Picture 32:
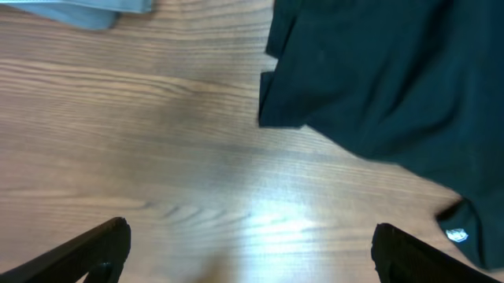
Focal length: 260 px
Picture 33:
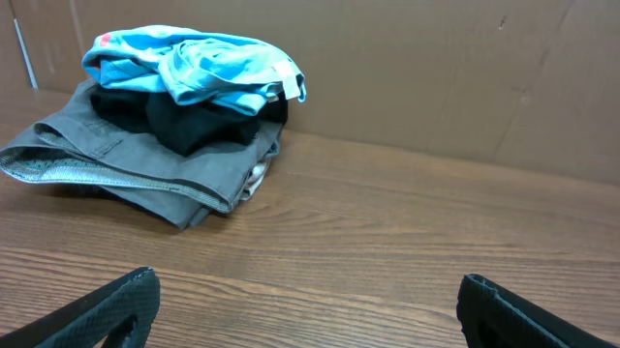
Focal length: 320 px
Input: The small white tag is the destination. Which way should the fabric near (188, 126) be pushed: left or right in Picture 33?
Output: right
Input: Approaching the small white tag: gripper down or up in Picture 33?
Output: up
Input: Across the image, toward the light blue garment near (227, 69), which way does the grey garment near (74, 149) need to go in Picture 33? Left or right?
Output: right
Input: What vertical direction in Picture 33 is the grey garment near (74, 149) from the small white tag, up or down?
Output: down
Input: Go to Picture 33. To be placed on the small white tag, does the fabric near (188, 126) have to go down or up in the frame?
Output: up
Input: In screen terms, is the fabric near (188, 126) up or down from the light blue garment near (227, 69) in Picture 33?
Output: down
